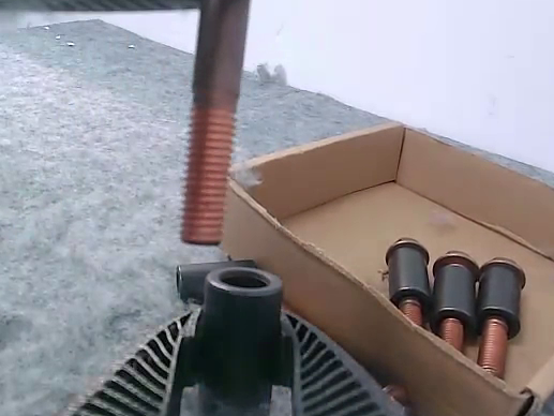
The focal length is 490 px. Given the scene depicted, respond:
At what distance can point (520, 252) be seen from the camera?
0.933 feet

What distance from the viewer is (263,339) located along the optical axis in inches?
4.42

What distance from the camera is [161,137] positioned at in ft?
1.14

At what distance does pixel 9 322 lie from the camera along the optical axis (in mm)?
187

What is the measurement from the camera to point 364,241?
10.72 inches

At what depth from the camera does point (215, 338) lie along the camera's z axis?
112 millimetres

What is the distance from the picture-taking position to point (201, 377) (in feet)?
0.38

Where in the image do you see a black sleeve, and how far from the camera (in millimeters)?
(238, 329), 111 millimeters

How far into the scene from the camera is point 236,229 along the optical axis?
23.4 cm

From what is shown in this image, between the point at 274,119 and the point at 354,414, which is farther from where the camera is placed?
the point at 274,119

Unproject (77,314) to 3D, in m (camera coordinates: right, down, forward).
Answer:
(-0.081, 0.043, 0.194)

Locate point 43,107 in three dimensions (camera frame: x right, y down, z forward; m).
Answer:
(-0.179, -0.077, 0.367)

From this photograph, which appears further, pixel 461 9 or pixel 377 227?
pixel 461 9

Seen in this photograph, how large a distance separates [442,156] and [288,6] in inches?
9.90

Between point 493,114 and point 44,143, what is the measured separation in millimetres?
346

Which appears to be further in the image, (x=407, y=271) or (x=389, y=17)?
(x=389, y=17)

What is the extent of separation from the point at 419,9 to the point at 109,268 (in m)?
0.33

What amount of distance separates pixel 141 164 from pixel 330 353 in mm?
230
